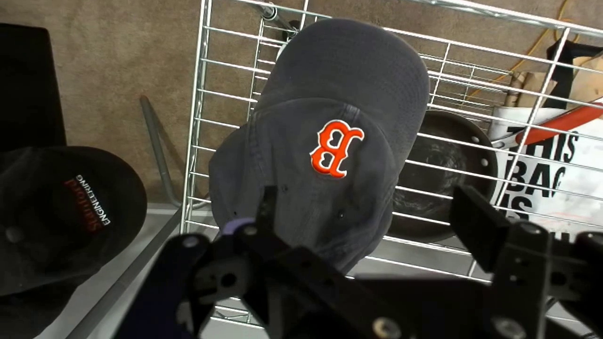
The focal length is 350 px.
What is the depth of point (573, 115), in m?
0.577
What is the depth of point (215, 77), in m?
1.304
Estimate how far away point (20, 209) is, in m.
0.308
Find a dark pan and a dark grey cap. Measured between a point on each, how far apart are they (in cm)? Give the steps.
Dark pan: pixel (446, 154), depth ≈ 67.7 cm
Dark grey cap: pixel (321, 145), depth ≈ 30.2 cm
Offset in the image plane ≈ 26.5 cm
Depth offset = 67.7 − 30.2 = 37.5 cm
Total distance = √(offset in the image plane² + depth offset²) = √(26.5² + 37.5²) = 45.9 cm
